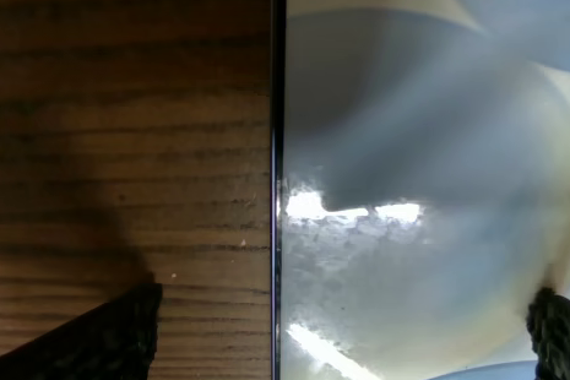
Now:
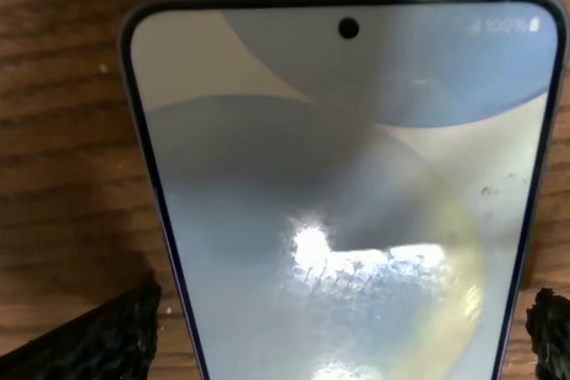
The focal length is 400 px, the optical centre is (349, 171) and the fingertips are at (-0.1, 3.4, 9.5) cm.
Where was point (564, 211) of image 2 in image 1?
out of view
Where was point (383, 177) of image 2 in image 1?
[522, 128]
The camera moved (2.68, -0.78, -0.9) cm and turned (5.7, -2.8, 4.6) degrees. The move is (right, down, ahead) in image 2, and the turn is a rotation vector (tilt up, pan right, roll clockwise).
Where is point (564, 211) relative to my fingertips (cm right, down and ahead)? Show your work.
Match in image 1: out of view, so can't triangulate
Estimated depth ≈ 9.3 cm
Right of the camera = (x − centre x) × depth ÷ focal length = (564 − 349) × 9.3 ÷ 400 = 5.0 cm
Down from the camera = (y − centre y) × depth ÷ focal length = (211 − 171) × 9.3 ÷ 400 = 0.9 cm
From the fingertips = (right, down, depth) − fingertips = (5.0, 0.9, 9.3) − (-0.1, 3.4, 9.5) = (5.1, -2.5, -0.2) cm
Is that point where the fingertips would close? no
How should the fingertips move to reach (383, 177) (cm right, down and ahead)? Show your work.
Match in image 1: (522, 128)
Lens distortion: small
Corrected for the turn = (522, 128) rotated by (-5.7, 2.8, -4.6) degrees = (542, 153)
Disparity in x = 542 − 383 = 159 px
Pixels from centre = 542 − 349 = 193 px
Depth = (focal length × move right − pixels from centre × move ahead) ÷ disparity = (400 × 2.68 − 193 × (-0.9)) ÷ 159 = (1072 − (-173.7)) ÷ 159 = 1245.7 ÷ 159 = 7.8 cm
Right of the camera = (x − centre x) × depth ÷ focal length = (383 − 349) × 7.8 ÷ 400 = 0.7 cm
Down from the camera = (y − centre y) × depth ÷ focal length = (177 − 171) × 7.8 ÷ 400 = 0.1 cm
From the fingertips = (right, down, depth) − fingertips = (0.7, 0.1, 7.8) − (-0.1, 3.4, 9.5) = (0.8, -3.3, -1.7) cm
Is that point where the fingertips would close? no
